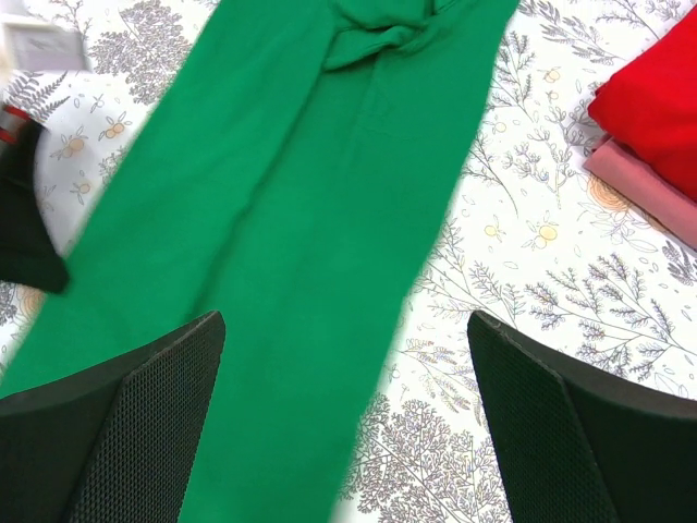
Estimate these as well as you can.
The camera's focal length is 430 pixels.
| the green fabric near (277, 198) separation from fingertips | 197 mm |
